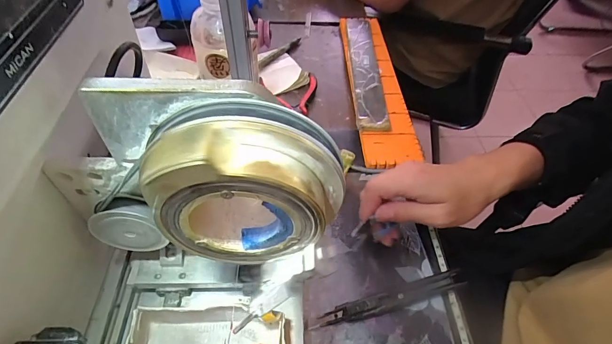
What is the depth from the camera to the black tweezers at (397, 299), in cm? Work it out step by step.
Opposite edges: (308, 329), (467, 277)
Physical size parallel to the image plane ≈ 15.3 cm
Size in the image = sqrt((467 - 308)^2 + (329 - 277)^2) = 167 px
Focal length ≈ 350 px
Depth = focal length * physical size / size in the image = 350 * 15.3 / 167 = 32.1 cm
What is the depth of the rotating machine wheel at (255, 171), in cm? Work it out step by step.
Opposite edges: (139, 179), (345, 179)
Physical size parallel to the image plane ≈ 12.0 cm
Size in the image = 345 - 139 = 206 px
Depth = focal length * physical size / size in the image = 350 * 12.0 / 206 = 20.4 cm
